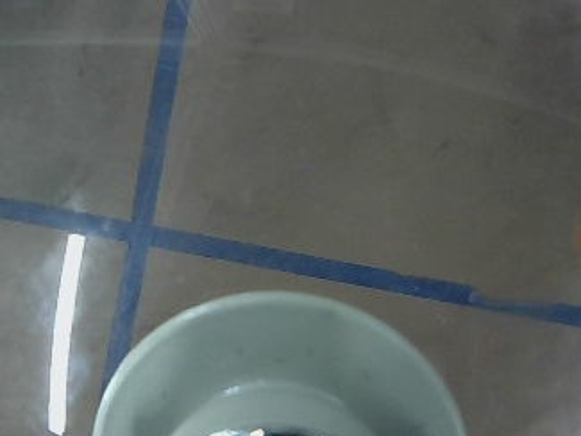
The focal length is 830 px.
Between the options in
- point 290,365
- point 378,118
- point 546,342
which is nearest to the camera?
point 290,365

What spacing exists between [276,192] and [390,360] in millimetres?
209

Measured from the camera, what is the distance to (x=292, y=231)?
371mm

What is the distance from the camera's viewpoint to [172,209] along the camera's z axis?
1.200 feet

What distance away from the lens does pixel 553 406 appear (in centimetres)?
41.3

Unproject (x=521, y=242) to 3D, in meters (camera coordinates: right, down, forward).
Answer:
(0.098, 0.010, 0.367)

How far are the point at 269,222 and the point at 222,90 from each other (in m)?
0.065

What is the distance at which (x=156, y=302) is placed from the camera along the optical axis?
14.64 inches

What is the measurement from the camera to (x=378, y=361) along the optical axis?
0.161 meters

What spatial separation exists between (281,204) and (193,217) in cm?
4.0

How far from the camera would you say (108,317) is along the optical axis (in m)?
0.357

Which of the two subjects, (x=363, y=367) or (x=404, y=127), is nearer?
(x=363, y=367)

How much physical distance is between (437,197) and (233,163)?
3.48 inches

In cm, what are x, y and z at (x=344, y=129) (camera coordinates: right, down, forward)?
(2.2, -3.7, 35.0)

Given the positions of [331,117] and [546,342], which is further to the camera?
[546,342]

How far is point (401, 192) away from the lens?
361 mm

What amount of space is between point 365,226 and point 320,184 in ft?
0.089

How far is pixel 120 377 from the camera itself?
15.9 centimetres

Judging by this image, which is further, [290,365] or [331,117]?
[331,117]

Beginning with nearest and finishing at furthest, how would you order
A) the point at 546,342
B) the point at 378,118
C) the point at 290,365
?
1. the point at 290,365
2. the point at 378,118
3. the point at 546,342

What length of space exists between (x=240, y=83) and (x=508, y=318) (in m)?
0.165

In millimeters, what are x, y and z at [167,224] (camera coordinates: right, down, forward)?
(-55, 3, 366)

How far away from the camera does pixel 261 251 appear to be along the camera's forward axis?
37.4cm
